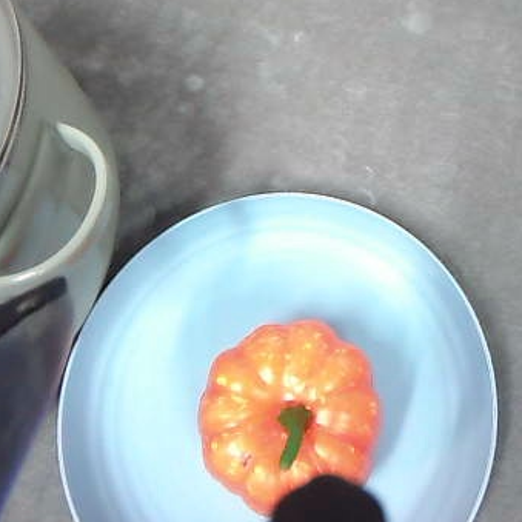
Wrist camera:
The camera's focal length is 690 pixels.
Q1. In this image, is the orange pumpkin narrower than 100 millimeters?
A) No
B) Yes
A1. B

